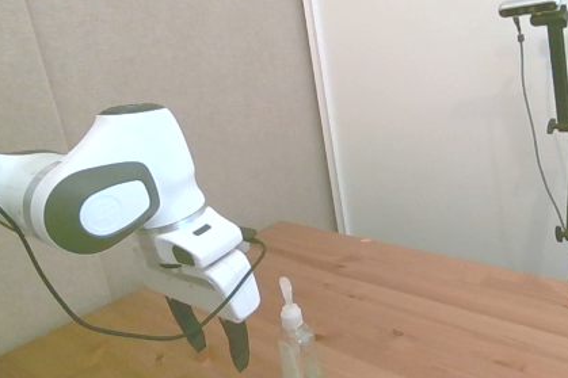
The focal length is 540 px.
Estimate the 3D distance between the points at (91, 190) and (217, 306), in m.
0.20
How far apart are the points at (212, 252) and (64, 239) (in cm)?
14.3
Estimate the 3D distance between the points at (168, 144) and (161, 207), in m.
0.07
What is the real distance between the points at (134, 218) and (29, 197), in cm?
10.0
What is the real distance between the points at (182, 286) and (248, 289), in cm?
10.2
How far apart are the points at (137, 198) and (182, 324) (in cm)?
25.1
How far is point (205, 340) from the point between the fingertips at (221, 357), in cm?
4.2
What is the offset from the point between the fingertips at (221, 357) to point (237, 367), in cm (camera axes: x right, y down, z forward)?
3.1, -0.1, -4.0
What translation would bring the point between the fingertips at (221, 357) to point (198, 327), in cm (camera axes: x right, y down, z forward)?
-3.5, -3.4, 1.6
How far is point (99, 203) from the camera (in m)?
0.52
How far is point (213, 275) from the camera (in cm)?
58.7
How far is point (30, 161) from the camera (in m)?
0.57
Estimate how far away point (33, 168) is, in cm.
55.4
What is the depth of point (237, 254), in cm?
61.1
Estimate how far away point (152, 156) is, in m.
0.57
